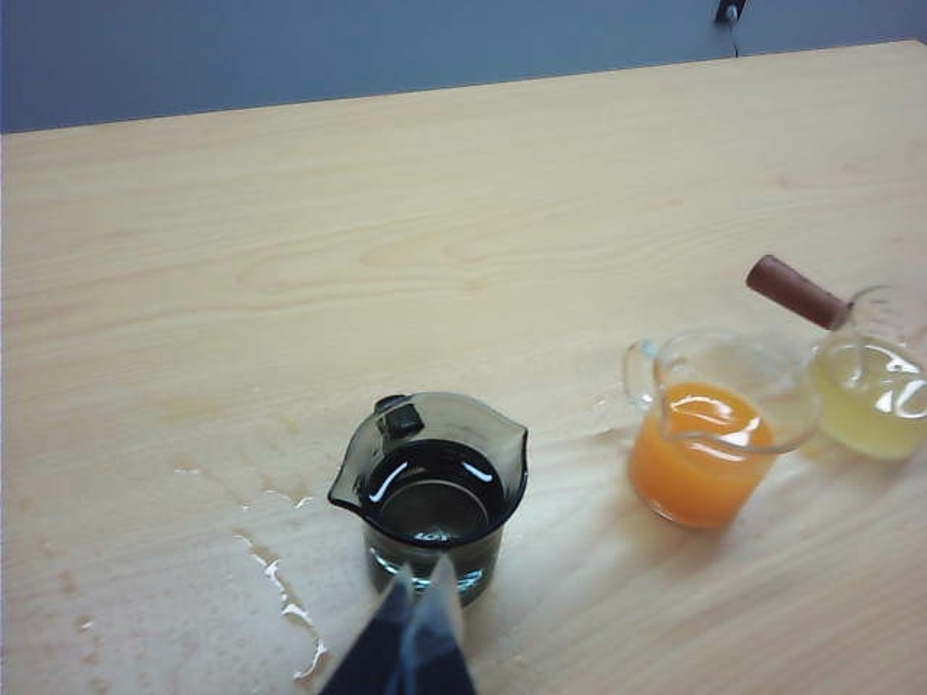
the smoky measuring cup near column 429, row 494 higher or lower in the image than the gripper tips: higher
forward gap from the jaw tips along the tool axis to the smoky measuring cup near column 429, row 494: 0.117 m
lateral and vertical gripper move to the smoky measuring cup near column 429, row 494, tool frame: 0.009 m to the left, 0.081 m down
